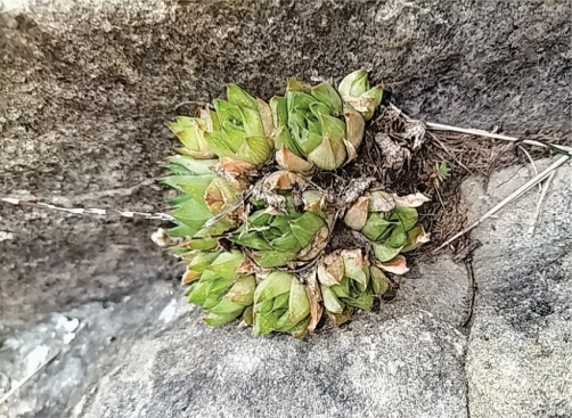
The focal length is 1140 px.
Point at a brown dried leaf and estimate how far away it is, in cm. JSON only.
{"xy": [283, 180], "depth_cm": 54.0}
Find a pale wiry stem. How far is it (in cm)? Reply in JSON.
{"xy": [540, 204], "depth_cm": 58.4}
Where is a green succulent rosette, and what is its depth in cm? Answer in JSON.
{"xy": [229, 130], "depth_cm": 54.8}
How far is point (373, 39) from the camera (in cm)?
56.7
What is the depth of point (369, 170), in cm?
56.7
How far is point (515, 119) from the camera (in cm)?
59.9
